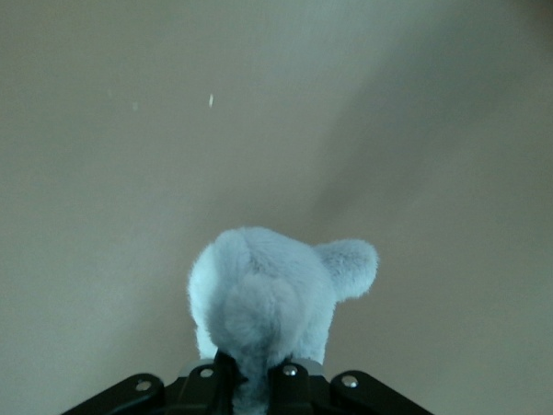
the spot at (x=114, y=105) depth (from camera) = 31.8 cm
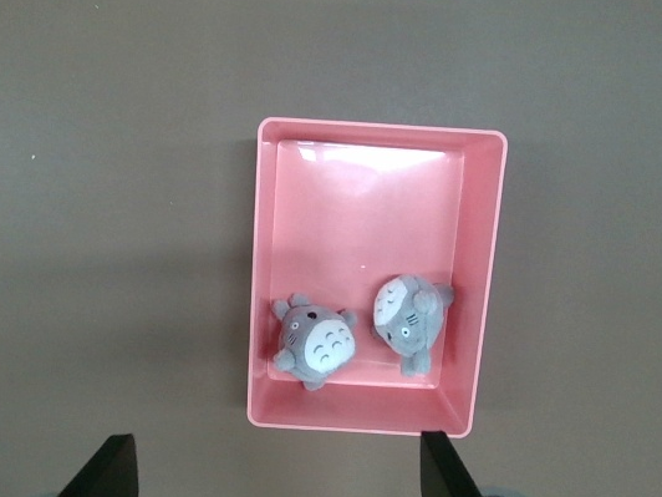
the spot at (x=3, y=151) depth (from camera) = 55.2 cm
